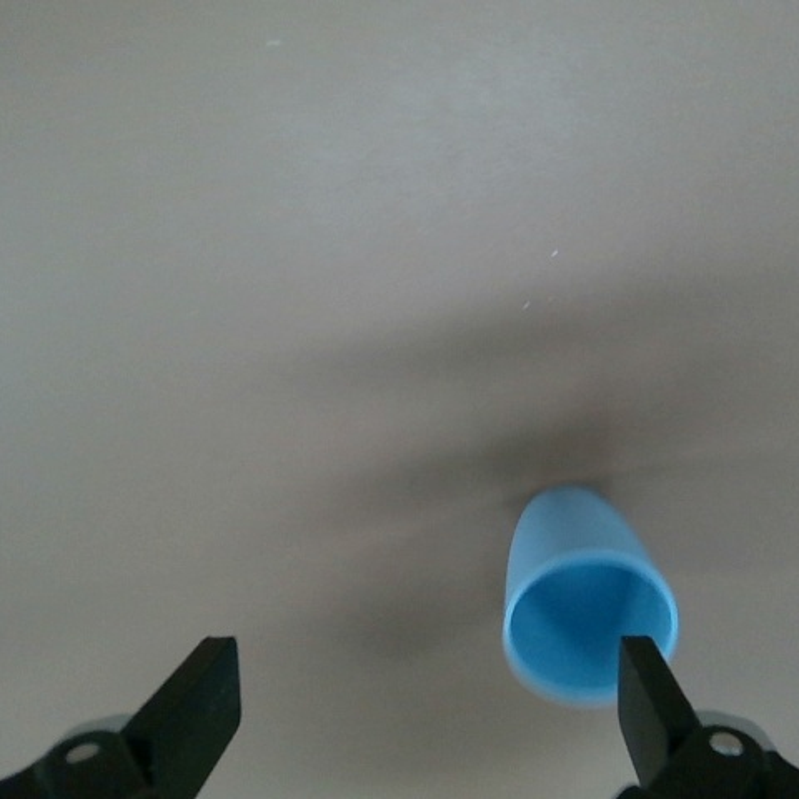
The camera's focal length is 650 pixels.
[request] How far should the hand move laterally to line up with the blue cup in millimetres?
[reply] It's 77mm right.
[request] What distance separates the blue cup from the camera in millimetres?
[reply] It's about 376mm away.
